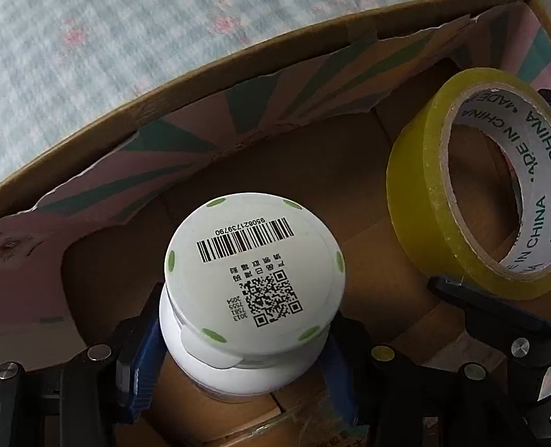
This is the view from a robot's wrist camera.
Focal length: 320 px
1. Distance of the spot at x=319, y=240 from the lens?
Looks like 2.9 inches.
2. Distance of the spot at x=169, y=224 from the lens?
Looks like 6.5 inches.
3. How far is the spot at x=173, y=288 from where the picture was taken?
Estimated at 2.4 inches.
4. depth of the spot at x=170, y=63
The camera is 6.5 inches from the spot at x=170, y=63.
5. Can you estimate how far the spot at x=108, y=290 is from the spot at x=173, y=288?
Best guess: 4.8 inches.
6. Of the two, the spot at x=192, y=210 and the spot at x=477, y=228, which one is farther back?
The more distant is the spot at x=477, y=228.
